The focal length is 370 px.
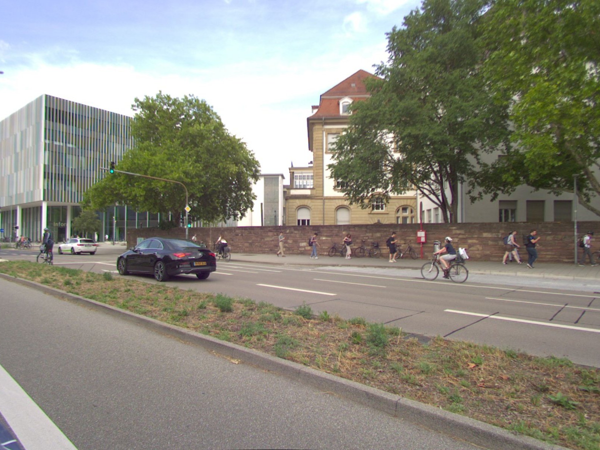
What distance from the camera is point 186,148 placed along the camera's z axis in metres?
36.3

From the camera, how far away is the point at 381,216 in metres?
44.2

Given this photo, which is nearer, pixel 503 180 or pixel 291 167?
pixel 503 180

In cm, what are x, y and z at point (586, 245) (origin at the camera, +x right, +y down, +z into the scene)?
(1387, 97, 1917)

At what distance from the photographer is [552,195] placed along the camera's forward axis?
30.1m

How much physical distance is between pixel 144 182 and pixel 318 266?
18779 mm

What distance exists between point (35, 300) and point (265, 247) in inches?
896

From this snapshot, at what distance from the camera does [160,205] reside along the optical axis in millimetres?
39334

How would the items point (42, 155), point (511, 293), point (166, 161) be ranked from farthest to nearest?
point (42, 155) > point (166, 161) > point (511, 293)

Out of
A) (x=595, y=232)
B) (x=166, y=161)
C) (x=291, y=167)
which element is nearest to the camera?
(x=595, y=232)

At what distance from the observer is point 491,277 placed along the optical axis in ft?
54.8

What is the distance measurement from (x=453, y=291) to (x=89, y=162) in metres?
81.0

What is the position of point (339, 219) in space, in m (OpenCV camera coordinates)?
(4.69, -0.62, 44.79)

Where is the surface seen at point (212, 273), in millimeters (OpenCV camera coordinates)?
(-2831, 1528, 11923)

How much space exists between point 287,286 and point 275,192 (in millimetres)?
59095

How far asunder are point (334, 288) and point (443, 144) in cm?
1204

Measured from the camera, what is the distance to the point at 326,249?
1084 inches

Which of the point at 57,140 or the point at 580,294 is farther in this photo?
the point at 57,140

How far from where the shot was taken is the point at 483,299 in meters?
10.1

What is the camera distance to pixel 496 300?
9924mm

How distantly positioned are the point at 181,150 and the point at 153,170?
4305 millimetres

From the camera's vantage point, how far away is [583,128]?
57.4 ft

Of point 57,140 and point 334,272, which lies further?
point 57,140
